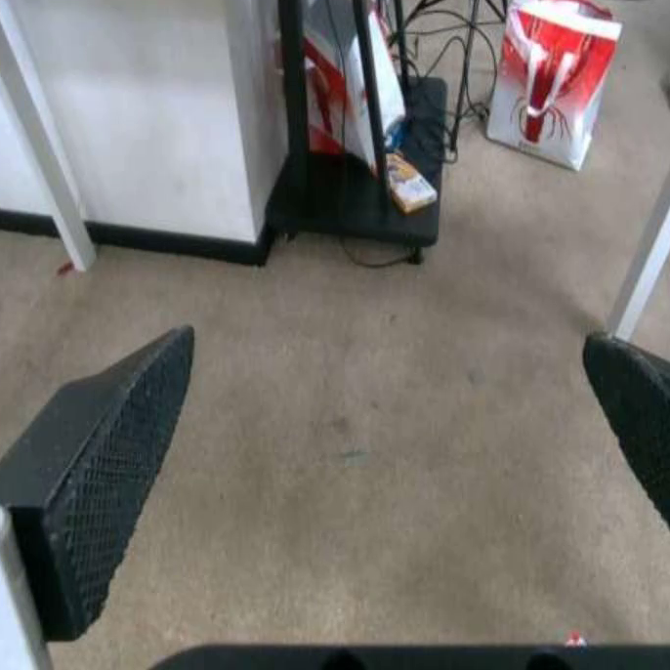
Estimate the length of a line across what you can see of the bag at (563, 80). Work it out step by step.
Actual size ≈ 27.2 cm
Edges: (500, 63), (602, 91)
Size in pixels = √((602 − 500)² + (91 − 63)²) = 106 px
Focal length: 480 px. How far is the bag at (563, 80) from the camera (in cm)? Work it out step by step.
Depth = focal length × actual size ÷ size in pixels = 480 × 27.2 ÷ 106 = 123.2 cm
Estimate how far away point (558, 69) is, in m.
1.25
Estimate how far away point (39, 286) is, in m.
1.10
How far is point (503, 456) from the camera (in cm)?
83.1
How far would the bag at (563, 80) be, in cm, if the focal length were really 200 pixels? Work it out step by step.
Depth = focal length × actual size ÷ size in pixels = 200 × 27.2 ÷ 106 = 51.3 cm
